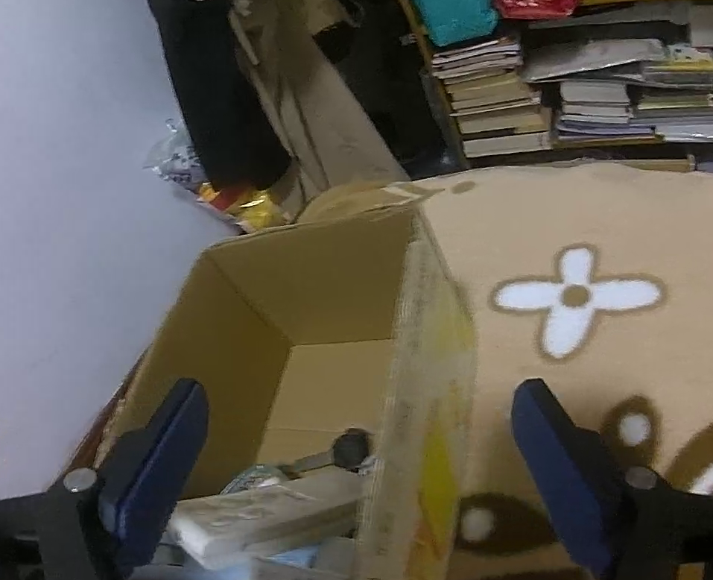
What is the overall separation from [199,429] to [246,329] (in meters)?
0.197

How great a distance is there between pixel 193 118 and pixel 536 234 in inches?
32.45

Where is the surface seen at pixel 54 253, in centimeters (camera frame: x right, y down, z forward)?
(-68.4, -7.3, 88.0)

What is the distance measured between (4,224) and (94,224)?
9.06 inches

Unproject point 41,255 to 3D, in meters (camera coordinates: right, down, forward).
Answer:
(-0.708, -0.067, 0.856)

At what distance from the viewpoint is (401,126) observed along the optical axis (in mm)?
1109

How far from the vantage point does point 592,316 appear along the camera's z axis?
0.257 meters

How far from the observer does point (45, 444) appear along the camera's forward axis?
2.925 feet

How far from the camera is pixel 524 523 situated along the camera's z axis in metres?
0.195

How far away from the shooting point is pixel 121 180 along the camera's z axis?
0.980 meters

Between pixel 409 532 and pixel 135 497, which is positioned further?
pixel 409 532

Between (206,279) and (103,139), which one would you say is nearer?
(206,279)

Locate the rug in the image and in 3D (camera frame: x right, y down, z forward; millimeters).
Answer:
[697, 244], at (234, -27, 251)

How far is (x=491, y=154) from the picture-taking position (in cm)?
100.2

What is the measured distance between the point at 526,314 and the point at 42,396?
3.506 feet

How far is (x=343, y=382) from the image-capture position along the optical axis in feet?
0.995

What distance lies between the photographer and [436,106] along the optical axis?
3.224 feet

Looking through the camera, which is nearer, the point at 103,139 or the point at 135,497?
the point at 135,497
